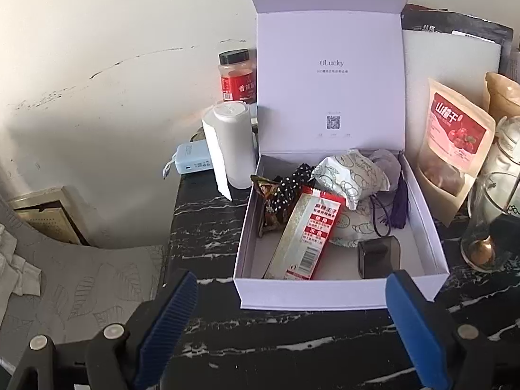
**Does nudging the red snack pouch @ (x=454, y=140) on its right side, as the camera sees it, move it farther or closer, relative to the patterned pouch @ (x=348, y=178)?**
Closer

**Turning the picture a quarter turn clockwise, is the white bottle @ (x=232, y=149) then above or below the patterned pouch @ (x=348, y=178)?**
Above

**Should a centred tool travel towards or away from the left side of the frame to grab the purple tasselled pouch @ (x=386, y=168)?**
Away from

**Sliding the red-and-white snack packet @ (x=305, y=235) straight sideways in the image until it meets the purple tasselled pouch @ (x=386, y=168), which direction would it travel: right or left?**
Right

